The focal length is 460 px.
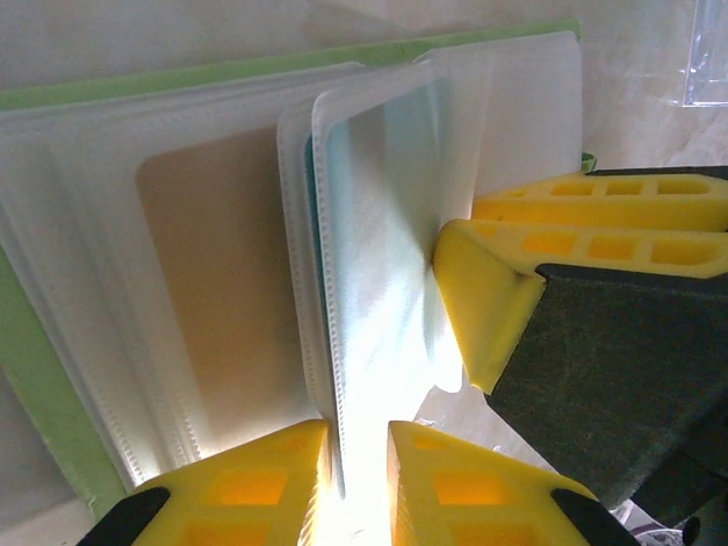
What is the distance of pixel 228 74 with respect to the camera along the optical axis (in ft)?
0.241

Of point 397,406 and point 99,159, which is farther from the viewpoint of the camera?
point 397,406

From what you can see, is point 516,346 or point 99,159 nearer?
point 99,159

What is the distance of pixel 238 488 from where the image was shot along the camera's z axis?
71 mm

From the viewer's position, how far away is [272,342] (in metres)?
0.090

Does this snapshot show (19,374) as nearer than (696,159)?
Yes

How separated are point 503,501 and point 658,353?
0.037 m

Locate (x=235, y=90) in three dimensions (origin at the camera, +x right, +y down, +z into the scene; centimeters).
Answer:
(-2.1, -3.0, 7.4)

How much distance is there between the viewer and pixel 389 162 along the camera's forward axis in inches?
3.29

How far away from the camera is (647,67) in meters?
0.182

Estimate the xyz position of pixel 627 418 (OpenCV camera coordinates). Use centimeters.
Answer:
(4.9, 2.7, 8.5)

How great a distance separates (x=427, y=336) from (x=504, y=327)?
0.105ft

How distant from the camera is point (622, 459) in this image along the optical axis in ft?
0.292

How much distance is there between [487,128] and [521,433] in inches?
2.86

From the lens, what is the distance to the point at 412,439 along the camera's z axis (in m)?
0.080

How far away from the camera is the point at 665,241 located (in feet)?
0.285

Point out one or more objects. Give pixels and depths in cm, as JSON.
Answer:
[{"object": "card holder", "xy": [37, 376], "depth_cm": 6.9}]

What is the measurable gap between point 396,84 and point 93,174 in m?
0.052
